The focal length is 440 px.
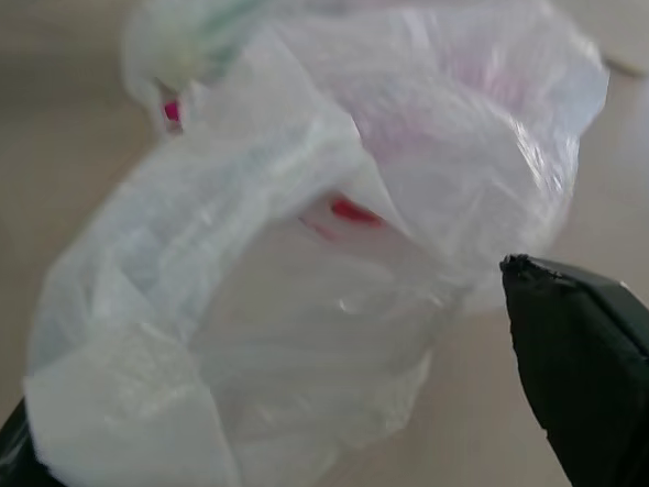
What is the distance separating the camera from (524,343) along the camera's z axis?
0.091 meters

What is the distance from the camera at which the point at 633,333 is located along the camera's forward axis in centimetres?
6.5

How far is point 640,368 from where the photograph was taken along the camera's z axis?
0.062 metres

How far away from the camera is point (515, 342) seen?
96 millimetres

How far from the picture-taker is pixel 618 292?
7.3 centimetres

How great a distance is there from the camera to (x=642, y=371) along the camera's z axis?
0.202 feet

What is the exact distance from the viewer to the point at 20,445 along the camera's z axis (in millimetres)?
60

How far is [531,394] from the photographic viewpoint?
8.9cm
